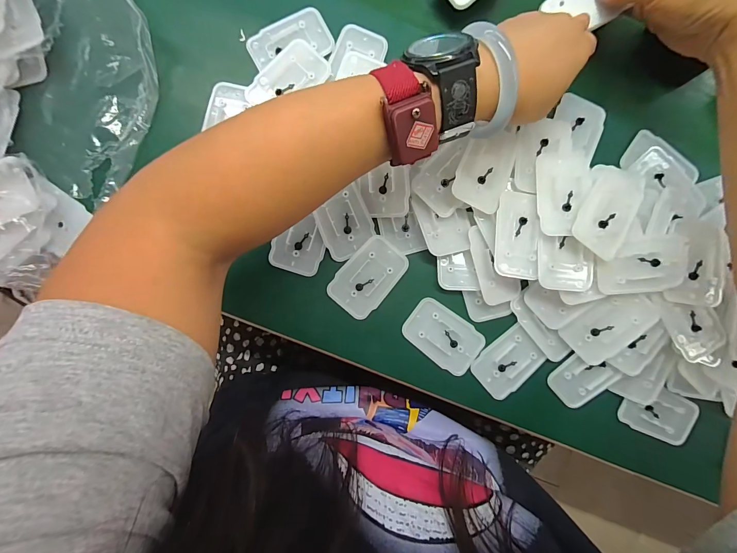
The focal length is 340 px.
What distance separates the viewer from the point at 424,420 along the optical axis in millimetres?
346

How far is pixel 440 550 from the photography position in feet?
0.612

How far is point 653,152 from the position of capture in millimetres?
298

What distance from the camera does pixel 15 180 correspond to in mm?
252

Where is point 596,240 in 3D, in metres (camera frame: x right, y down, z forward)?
(0.175, -0.028, 0.260)

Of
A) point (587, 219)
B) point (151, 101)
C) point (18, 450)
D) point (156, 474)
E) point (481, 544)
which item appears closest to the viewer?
point (18, 450)

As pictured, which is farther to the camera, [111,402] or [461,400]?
[461,400]

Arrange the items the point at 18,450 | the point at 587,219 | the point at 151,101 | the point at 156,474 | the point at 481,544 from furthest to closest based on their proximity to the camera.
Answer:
1. the point at 151,101
2. the point at 587,219
3. the point at 481,544
4. the point at 156,474
5. the point at 18,450

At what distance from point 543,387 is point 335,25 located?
368mm

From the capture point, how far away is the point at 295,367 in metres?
0.478

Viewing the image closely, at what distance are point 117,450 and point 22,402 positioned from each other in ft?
0.116

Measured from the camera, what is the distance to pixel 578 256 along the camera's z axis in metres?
0.268

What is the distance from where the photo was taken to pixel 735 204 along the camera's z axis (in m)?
0.233

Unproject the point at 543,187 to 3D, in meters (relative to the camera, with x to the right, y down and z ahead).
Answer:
(0.139, -0.071, 0.269)

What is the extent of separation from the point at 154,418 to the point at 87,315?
49 millimetres

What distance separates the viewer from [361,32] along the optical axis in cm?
29.4

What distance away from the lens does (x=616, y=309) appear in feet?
0.926

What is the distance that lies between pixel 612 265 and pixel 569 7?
229 mm

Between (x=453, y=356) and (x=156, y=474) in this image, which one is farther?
(x=453, y=356)

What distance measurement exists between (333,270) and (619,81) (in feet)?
1.123

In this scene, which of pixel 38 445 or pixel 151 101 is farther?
pixel 151 101

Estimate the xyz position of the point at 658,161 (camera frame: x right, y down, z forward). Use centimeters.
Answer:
(25.2, -10.0, 29.5)

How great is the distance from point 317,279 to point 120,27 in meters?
0.253
